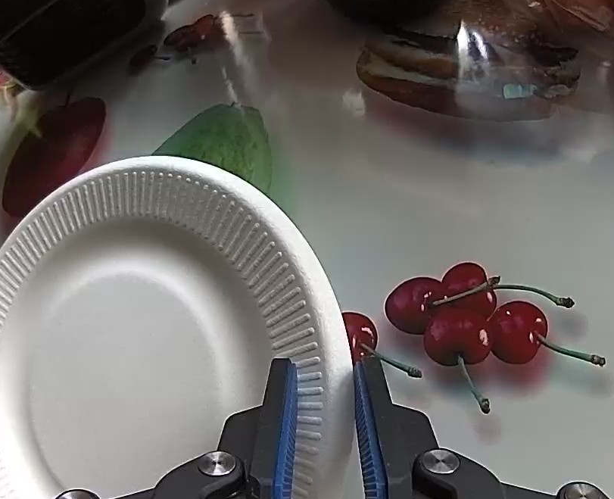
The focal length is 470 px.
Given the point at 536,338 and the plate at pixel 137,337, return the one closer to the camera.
Closer: the point at 536,338
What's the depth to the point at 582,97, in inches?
The camera is 5.9 inches from the point at 582,97.
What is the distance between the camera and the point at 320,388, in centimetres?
12.2 centimetres from the camera.
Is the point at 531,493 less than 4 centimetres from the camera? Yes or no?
No
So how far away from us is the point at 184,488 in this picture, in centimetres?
That's 7.2 centimetres.
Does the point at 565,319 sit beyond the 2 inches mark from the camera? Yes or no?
Yes
